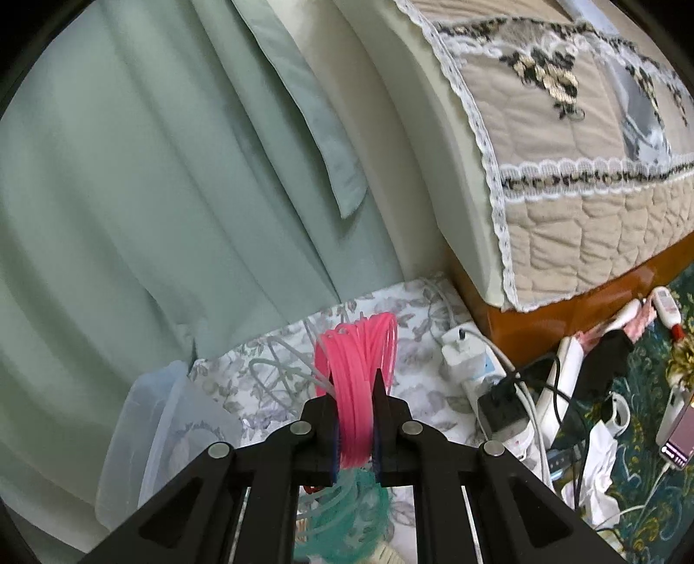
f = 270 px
Give me the range from the camera to pixel (232,201). [metres] -> 0.33
what depth is pixel (415,263) at
[metres] -> 0.48
Need the closer of pixel (535,456) and pixel (476,438) to the camera. -> pixel (535,456)
Pixel (201,119) is how far from the camera, in metres? -> 0.24
Check: pixel (357,126) nearer than 0.6 meters to camera? Answer yes or no. -> yes
